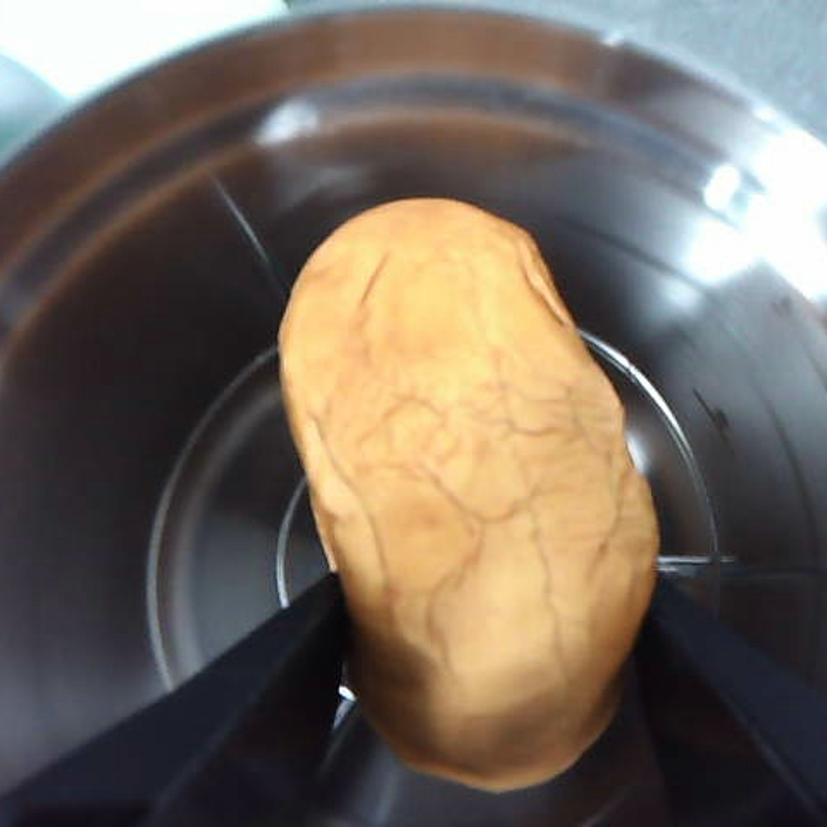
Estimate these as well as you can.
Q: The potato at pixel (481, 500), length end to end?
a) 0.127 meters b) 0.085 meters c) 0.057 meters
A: b
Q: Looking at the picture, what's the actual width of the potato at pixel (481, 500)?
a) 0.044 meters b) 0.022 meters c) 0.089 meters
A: a
